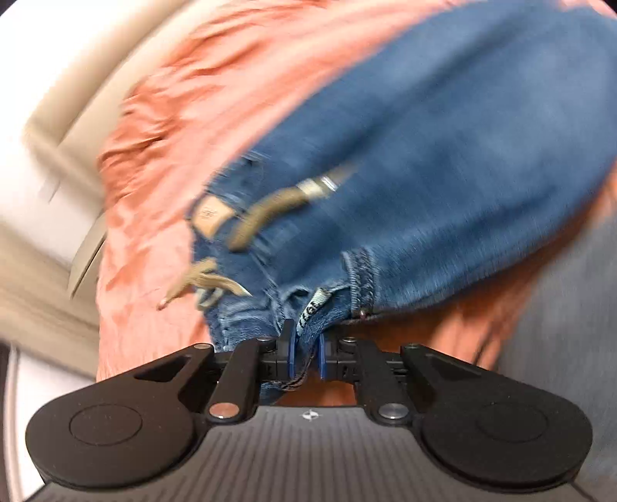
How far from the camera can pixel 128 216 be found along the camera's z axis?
1.846 ft

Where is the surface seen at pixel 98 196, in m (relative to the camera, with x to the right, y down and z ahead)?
(-0.940, -0.277, 1.015)

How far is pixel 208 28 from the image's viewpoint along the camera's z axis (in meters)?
0.69

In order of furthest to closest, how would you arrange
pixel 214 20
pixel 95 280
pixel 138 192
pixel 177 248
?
pixel 95 280, pixel 214 20, pixel 138 192, pixel 177 248

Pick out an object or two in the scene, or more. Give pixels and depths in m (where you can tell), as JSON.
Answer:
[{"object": "tan belt", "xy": [270, 212]}, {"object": "orange bedsheet", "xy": [193, 77], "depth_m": 0.710}]

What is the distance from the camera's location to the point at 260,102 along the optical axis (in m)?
0.44

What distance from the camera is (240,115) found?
1.449 feet

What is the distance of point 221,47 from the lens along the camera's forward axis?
70.8 centimetres

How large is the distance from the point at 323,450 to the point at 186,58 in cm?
104.8

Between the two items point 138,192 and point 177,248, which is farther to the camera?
point 138,192

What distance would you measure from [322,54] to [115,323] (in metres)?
0.59

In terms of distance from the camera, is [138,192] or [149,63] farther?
[149,63]

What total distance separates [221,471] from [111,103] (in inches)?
51.98

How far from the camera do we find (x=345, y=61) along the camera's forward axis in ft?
1.30

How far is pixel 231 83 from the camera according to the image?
2.132ft

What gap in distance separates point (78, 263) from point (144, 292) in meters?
1.15

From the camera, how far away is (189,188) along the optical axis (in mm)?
418

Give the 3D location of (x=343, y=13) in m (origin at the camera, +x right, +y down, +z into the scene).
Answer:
(0.096, -0.654, 0.553)
